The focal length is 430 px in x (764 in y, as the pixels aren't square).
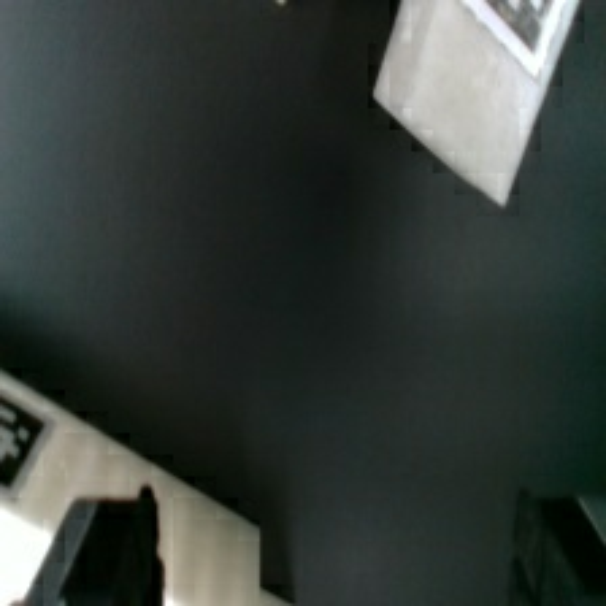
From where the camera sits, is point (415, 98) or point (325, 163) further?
point (325, 163)

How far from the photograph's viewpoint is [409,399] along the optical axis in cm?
15.0

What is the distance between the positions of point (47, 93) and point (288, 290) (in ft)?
0.248

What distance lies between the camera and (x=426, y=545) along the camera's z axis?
163mm

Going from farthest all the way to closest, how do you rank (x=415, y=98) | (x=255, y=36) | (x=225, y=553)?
(x=225, y=553), (x=255, y=36), (x=415, y=98)

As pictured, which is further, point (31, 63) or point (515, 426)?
point (515, 426)

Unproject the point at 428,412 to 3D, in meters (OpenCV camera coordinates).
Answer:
(0.043, 0.023, 0.152)

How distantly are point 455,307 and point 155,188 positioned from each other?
10.0 cm

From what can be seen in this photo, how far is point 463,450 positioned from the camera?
6.16 inches

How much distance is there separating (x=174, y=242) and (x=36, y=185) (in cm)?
3.9

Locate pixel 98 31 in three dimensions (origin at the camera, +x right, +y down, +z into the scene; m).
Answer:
(-0.057, -0.041, 0.118)

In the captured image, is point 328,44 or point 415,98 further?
point 328,44

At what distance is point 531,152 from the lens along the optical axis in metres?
0.138

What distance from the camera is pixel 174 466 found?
0.146m

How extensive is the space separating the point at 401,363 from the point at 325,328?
28mm

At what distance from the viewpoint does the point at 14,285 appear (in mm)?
130

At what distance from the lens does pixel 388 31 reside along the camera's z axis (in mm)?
126

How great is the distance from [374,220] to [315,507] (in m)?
0.062

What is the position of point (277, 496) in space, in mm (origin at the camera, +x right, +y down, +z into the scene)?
(-11, 40, 152)

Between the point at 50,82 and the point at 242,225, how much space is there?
0.057 meters

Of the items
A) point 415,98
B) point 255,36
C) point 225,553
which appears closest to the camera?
point 415,98

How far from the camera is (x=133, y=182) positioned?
12.7 cm

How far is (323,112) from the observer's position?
12.9 cm
